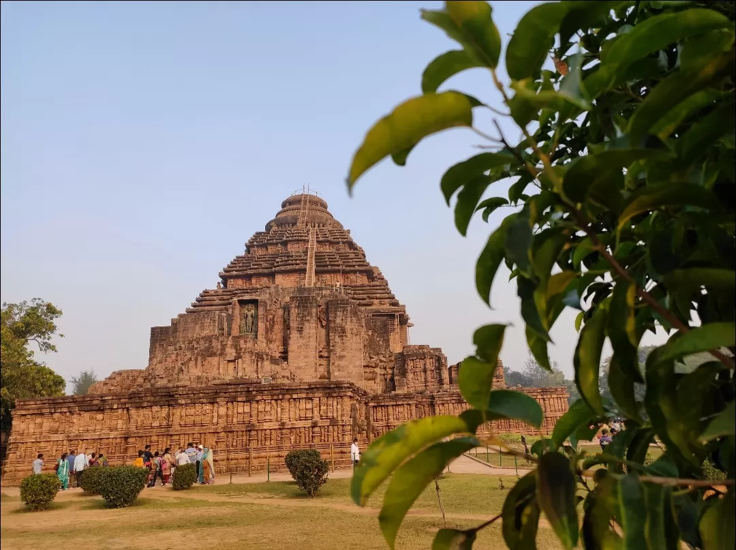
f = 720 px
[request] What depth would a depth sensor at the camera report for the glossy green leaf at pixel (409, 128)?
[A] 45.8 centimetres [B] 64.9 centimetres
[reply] [A] 45.8 centimetres
